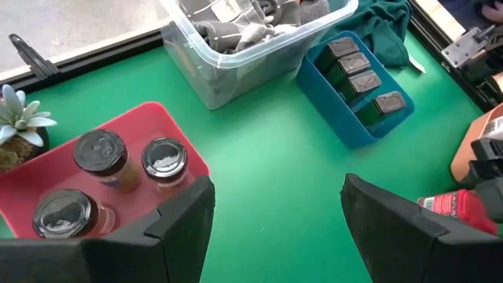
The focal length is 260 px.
### Answer right or left: where is the blue tray @ [357, 136] relative to the small artificial plant in the photo?
Right

### Answer up or down. In the frame, which way is the red tray @ [49, 173] from the small artificial plant?
Down

### quick depth q: does the blue tray @ [357, 136] need to go farther from the cam or closer to the cam to get to the small artificial plant?
Closer

### If the robot picked up the red tray @ [49, 173], which horizontal direction would it need to carry it to reach the blue tray @ [357, 136]?
Right

### if the fingers only open to 30 cm, is the blue tray @ [357, 136] narrow enough for them? Write 1 for yes and 0 for no.
1

